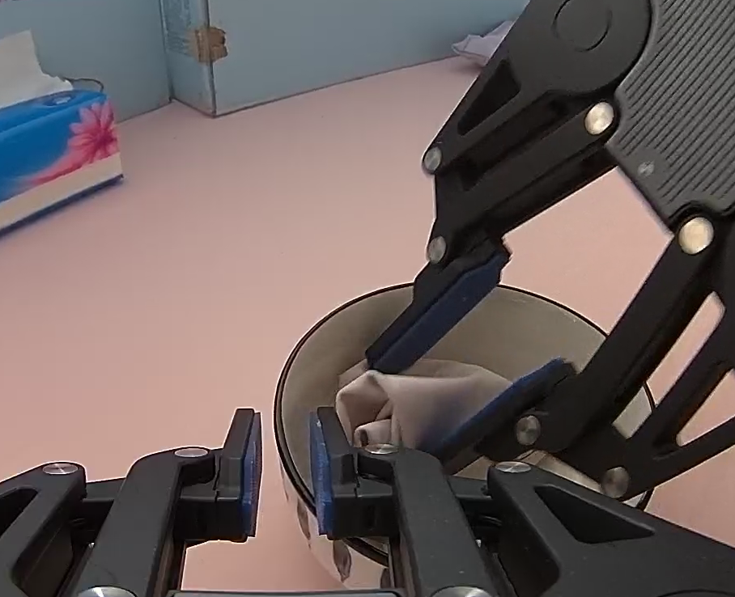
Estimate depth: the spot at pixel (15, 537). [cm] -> 6.4 centimetres
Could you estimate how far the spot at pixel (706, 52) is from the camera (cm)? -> 11.1 centimetres
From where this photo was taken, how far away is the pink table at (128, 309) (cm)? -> 26.2 centimetres
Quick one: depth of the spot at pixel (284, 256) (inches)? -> 11.8 inches
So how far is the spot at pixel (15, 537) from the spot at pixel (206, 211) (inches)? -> 11.2 inches
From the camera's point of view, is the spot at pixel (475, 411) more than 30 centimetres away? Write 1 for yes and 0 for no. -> 0
